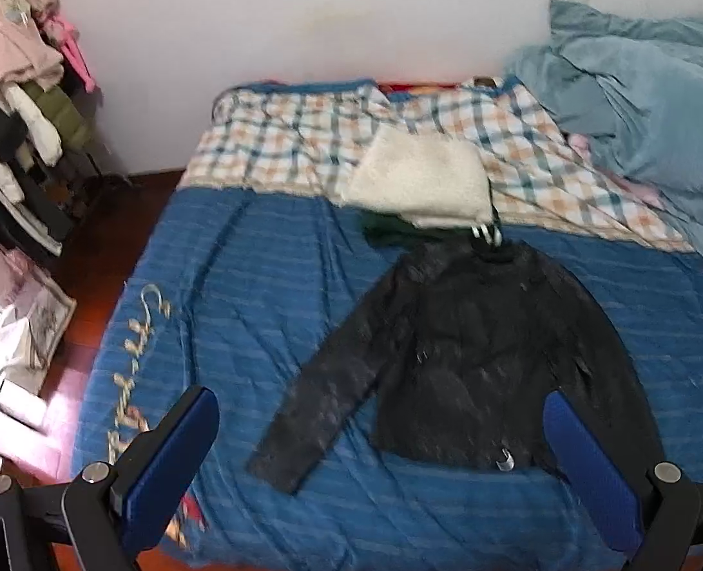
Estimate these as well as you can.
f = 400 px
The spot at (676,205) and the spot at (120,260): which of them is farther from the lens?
the spot at (120,260)

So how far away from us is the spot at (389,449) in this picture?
around 0.631 m

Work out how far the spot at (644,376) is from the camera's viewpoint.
around 0.624 m

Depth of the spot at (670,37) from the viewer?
around 0.732 m

